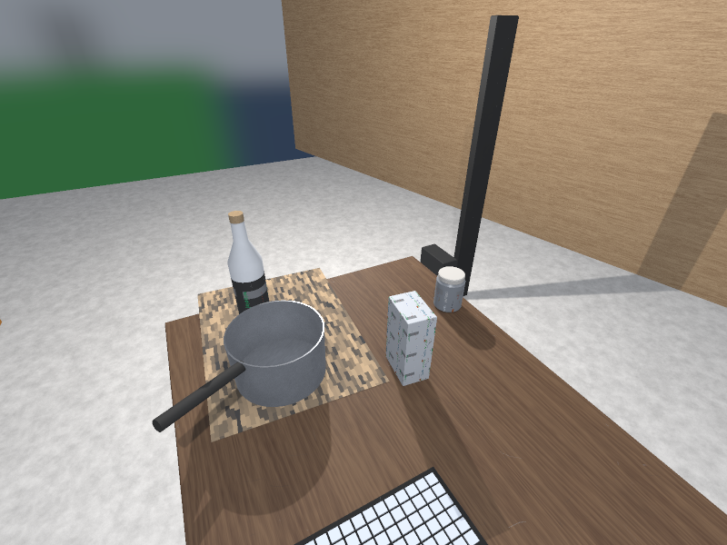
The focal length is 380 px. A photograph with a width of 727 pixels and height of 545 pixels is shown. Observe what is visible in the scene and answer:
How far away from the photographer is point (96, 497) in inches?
57.57

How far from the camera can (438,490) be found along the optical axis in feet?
1.95

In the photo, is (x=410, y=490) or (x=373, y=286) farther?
(x=373, y=286)

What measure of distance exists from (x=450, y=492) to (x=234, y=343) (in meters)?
0.50

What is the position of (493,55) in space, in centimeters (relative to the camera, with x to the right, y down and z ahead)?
(60.8, -101.1, 175.4)

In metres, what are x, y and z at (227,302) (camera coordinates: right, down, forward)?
(-0.370, 0.083, 1.026)

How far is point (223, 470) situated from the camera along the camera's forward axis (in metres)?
0.64

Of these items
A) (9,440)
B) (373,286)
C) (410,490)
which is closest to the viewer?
(410,490)

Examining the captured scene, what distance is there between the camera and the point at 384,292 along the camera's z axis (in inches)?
42.14

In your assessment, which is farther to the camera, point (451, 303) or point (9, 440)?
point (9, 440)

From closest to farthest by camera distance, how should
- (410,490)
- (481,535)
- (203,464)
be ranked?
(481,535) → (410,490) → (203,464)

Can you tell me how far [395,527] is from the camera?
0.55 m

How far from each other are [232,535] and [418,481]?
291mm

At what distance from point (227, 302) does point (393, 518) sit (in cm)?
68.9

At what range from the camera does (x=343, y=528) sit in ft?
1.80

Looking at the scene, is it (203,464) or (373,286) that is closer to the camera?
(203,464)

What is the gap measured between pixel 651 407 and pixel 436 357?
5.297ft

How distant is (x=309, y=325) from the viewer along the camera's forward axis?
857 mm

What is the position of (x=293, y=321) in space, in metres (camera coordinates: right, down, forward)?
(-0.161, 0.113, 0.871)

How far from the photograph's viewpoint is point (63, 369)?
2012mm

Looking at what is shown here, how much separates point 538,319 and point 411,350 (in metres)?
1.92

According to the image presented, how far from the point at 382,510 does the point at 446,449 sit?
164mm

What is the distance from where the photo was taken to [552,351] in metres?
2.13
